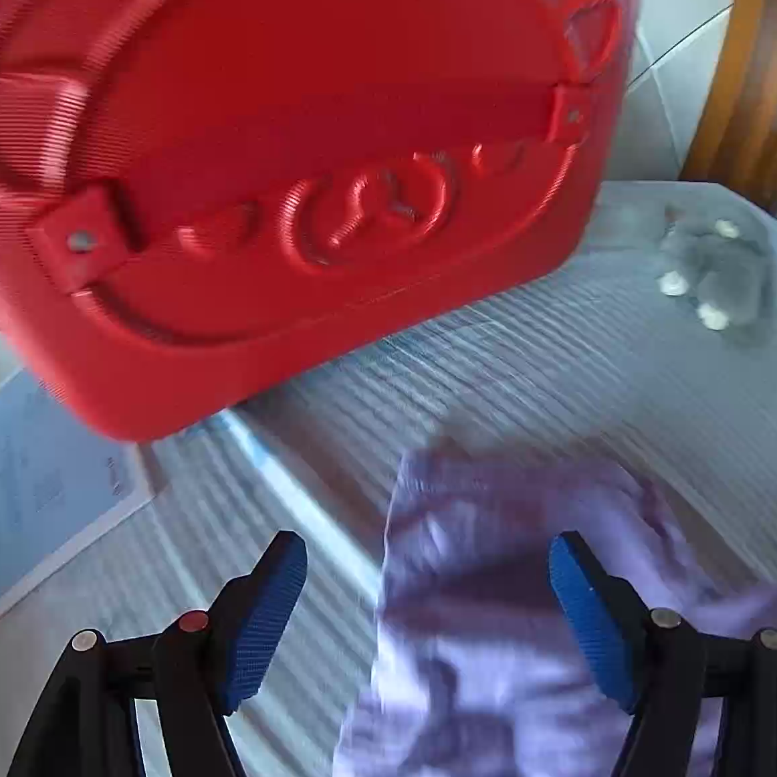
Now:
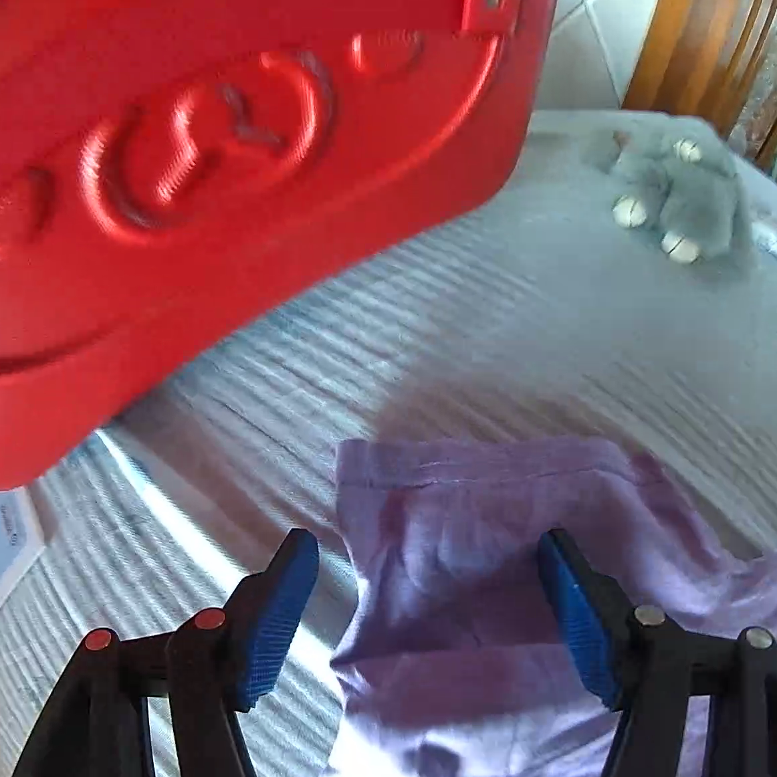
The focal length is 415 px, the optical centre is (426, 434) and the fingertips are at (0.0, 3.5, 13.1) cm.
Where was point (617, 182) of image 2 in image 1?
[664, 255]
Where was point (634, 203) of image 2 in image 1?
[676, 276]
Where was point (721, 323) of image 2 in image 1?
[743, 382]
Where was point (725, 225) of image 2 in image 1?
[753, 298]
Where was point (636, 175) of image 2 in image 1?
[680, 251]
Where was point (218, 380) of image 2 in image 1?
[335, 386]
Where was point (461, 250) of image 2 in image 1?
[532, 307]
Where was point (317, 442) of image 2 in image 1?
[411, 443]
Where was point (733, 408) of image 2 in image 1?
[744, 454]
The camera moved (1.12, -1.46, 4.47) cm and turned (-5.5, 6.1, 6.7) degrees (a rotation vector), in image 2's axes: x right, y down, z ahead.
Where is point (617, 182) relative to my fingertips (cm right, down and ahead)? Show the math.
Match in image 1: (664, 255)
Lens distortion: too large to triangulate
Depth by eye ≈ 21.2 cm
Right of the camera ≈ 12.4 cm
Down from the camera ≈ -16.4 cm
Offset = (right, down, depth) - fingertips = (12.4, -16.4, 21.2) - (0.0, 3.5, 13.1) = (12.4, -19.9, 8.1) cm
Between the fingers? no
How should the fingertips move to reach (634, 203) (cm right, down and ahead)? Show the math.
Match in image 1: (676, 276)
Lens distortion: too large to triangulate
Depth by eye ≈ 20.2 cm
Right of the camera ≈ 12.8 cm
Down from the camera ≈ -14.2 cm
Offset = (right, down, depth) - fingertips = (12.8, -14.2, 20.2) - (0.0, 3.5, 13.1) = (12.8, -17.7, 7.1) cm
Between the fingers? no
